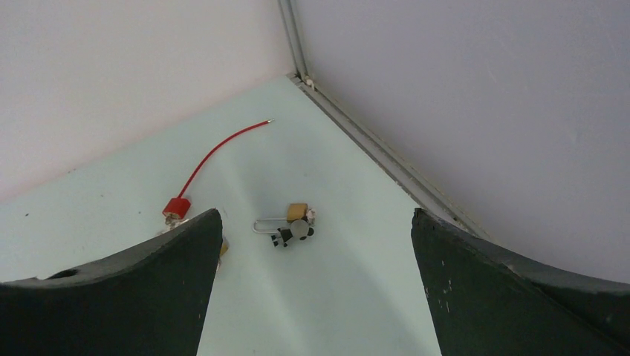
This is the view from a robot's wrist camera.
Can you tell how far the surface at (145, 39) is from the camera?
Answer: approximately 0.591 m
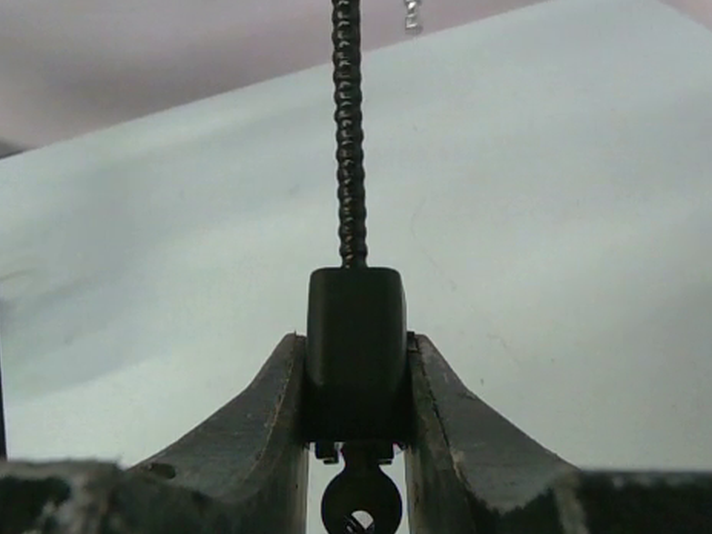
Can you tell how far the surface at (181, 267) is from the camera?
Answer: approximately 0.493 m
